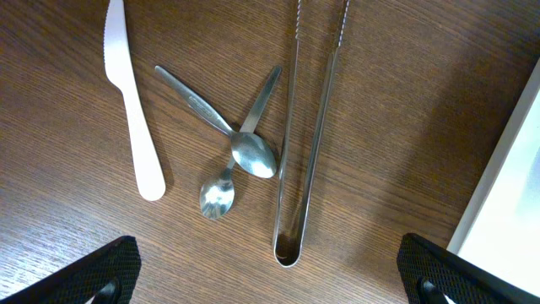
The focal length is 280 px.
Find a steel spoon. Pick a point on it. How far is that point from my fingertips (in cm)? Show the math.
Where the fingertips would meet: at (267, 250), depth ≈ 9.5 cm
Steel spoon: at (251, 152), depth ≈ 22.0 cm
Forward = object depth - fingertip depth = 22.0 - 9.5 = 12.5 cm
Right of the fingertips ≈ -1.4 cm
Down from the fingertips ≈ -3.4 cm
Distance = √(forward² + right² + down²) = √(12.5² + (-1.4)² + (-3.4)²) = 13.0 cm
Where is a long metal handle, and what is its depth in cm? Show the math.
Location: (207, 112)
Edge pixels: (157, 66), (231, 134)
Apparent size = √((231 - 157)² + (134 - 66)²) = 100 px
Real size ≈ 8.5 cm
Depth = focal length · real size / apparent size = 280 · 8.5 / 100 = 23.8 cm
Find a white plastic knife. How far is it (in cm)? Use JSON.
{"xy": [119, 68], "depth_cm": 22.6}
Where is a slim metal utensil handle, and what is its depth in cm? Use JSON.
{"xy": [288, 260], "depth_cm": 23.0}
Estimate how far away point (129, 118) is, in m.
0.225
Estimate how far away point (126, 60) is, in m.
0.227
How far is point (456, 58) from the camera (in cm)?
23.9
